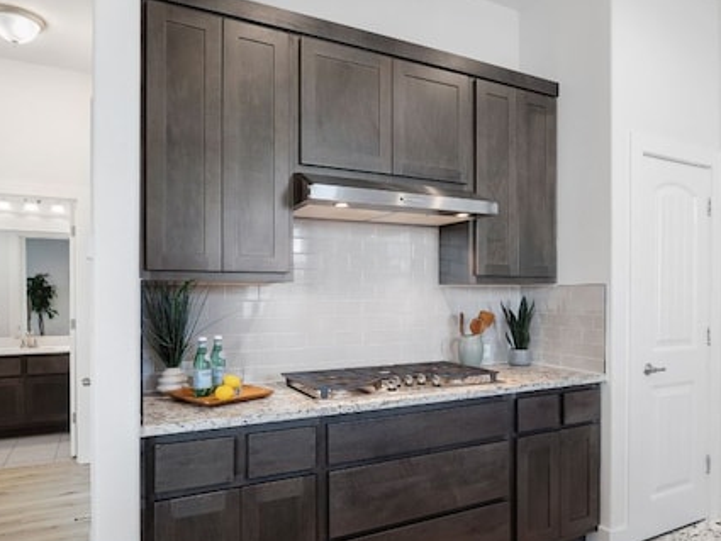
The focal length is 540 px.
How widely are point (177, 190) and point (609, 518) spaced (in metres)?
2.65

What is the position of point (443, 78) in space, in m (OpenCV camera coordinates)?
(0.43, -0.97, 2.82)

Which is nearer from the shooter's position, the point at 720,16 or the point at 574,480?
the point at 574,480

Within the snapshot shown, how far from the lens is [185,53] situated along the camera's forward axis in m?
2.23

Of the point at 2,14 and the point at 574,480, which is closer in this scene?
the point at 574,480

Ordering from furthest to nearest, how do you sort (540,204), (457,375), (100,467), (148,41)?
(540,204) → (457,375) → (148,41) → (100,467)

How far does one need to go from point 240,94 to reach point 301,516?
170 centimetres

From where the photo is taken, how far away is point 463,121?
2.87 meters

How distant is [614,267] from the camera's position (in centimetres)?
279

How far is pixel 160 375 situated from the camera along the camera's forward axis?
247 cm

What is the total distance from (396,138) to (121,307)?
1476 mm

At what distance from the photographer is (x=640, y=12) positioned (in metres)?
2.96

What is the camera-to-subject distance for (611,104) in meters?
2.83

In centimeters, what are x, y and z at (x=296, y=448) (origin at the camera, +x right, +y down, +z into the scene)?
(-24, 68, 205)

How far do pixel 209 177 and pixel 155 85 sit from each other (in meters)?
0.38

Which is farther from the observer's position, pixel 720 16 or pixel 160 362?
pixel 720 16

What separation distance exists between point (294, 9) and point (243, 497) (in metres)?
2.30

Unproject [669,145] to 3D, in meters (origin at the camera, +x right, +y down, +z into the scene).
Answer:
(1.75, -0.71, 3.01)

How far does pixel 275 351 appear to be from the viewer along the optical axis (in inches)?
108

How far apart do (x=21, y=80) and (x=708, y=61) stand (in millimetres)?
4861

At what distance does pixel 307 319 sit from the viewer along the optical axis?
2.83 m

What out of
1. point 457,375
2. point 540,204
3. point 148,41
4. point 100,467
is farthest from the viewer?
point 540,204

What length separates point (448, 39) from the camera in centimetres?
328
